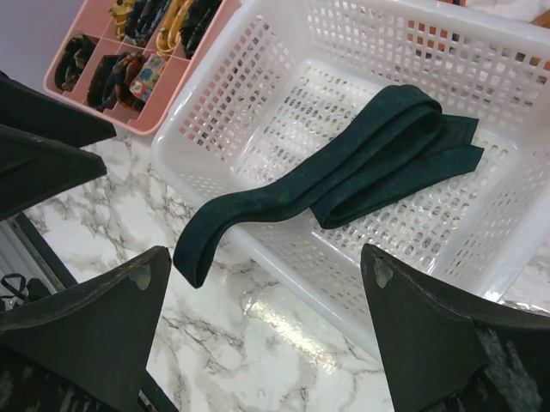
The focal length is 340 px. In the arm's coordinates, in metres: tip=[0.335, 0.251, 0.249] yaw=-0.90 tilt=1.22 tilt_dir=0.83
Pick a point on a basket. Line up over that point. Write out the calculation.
Basket: at (293, 68)
Where the gripper would land: (349, 284)
Error right in the picture ~ -0.058 m
Error up in the picture ~ 0.284 m
Picture right, in the arm's axes = (cos(yaw), sin(yaw)) = (cos(-0.90), sin(-0.90)) = (0.622, -0.783)
Picture up, in the arm's axes = (-sin(yaw), cos(yaw)) = (0.783, 0.622)
Move = error right * picture right + error up * picture up = -0.058 * (0.622, -0.783) + 0.284 * (0.783, 0.622) = (0.186, 0.222) m
Target = tip + move = (0.335, 0.251) + (0.186, 0.222) = (0.521, 0.473) m
Distance to move = sqrt(0.186**2 + 0.222**2) = 0.290 m
Already lined up (within 0.02 m)? 0.290 >= 0.02, so no
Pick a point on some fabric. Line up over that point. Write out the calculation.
Fabric: at (401, 120)
Where the gripper would land: (349, 284)
Error right in the picture ~ 0.063 m
Error up in the picture ~ 0.149 m
Picture right, in the arm's axes = (cos(yaw), sin(yaw)) = (cos(-0.90), sin(-0.90)) = (0.622, -0.783)
Picture up, in the arm's axes = (-sin(yaw), cos(yaw)) = (0.783, 0.622)
Move = error right * picture right + error up * picture up = 0.063 * (0.622, -0.783) + 0.149 * (0.783, 0.622) = (0.156, 0.043) m
Target = tip + move = (0.335, 0.251) + (0.156, 0.043) = (0.491, 0.294) m
Distance to move = sqrt(0.156**2 + 0.043**2) = 0.162 m
Already lined up (within 0.02 m)? 0.162 >= 0.02, so no
